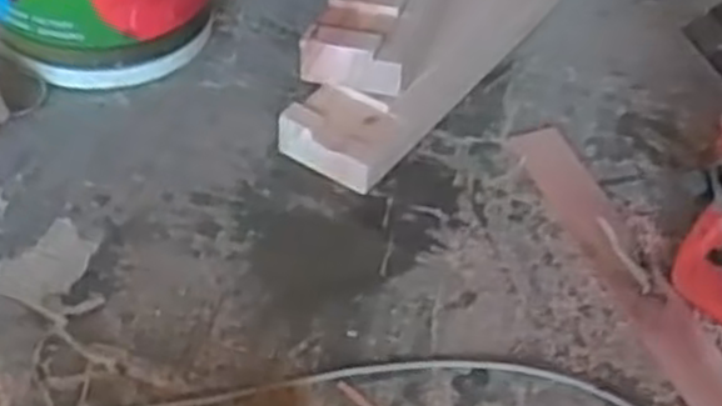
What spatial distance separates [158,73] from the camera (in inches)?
44.93

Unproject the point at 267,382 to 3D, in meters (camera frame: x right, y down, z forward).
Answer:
(-0.082, 0.156, 0.856)

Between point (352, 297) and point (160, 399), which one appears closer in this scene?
point (160, 399)

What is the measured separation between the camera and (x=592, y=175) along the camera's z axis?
107.2 cm

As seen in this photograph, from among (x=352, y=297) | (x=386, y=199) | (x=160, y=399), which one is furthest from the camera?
(x=386, y=199)

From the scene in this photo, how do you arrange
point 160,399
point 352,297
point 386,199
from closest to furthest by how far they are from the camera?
point 160,399 → point 352,297 → point 386,199

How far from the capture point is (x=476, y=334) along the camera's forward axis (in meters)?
0.91

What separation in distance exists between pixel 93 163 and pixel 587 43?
61.2cm

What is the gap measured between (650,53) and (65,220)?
2.379 ft

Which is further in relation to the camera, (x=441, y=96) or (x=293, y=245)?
(x=441, y=96)

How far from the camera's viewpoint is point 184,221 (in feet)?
3.21

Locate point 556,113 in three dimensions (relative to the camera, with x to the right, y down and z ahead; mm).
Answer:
(218, -102, 1135)

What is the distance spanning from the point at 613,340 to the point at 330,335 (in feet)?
0.84

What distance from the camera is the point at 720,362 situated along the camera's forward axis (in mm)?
908

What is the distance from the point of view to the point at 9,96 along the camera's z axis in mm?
1093

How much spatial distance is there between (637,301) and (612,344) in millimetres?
53

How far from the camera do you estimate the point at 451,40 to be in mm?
1137

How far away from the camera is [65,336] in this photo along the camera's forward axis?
0.87 meters

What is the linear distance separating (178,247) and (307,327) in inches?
6.13

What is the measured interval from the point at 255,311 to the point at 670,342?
1.225 ft

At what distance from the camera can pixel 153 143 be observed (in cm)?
106.4

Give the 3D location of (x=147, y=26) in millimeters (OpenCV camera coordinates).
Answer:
(-234, -193, 1064)

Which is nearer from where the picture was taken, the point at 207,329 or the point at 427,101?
the point at 207,329
